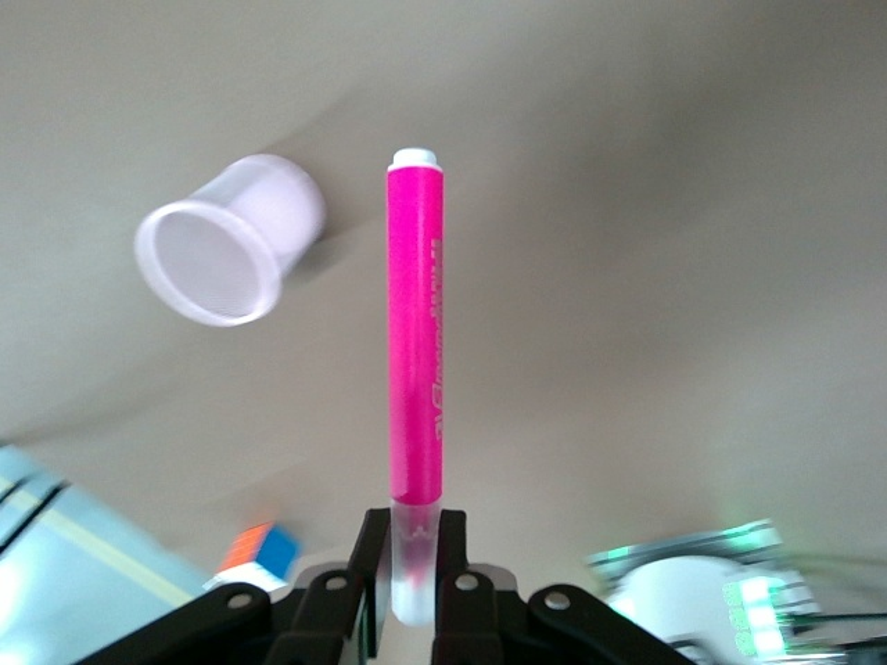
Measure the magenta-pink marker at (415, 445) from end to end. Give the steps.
Physical size ≈ 12.9 cm
Endpoints: (415, 148), (415, 624)
Apparent size = 624 − 148 = 476 px
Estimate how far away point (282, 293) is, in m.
0.468
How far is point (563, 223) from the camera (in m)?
0.387
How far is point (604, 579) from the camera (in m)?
0.662
